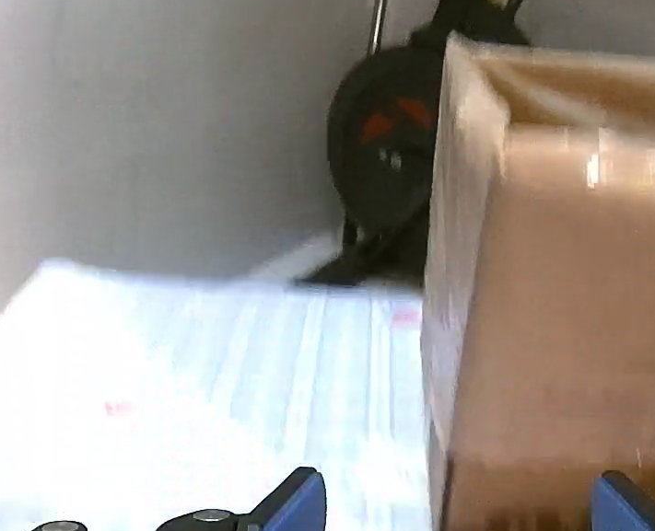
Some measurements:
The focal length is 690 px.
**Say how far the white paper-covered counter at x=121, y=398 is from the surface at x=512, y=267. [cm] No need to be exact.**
30 cm

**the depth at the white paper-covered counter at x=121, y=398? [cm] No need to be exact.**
43 cm

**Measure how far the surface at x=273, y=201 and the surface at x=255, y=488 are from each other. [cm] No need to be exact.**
116 cm

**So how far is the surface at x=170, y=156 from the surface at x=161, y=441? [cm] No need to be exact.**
92 cm

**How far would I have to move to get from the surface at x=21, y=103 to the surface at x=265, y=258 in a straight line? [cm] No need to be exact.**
70 cm

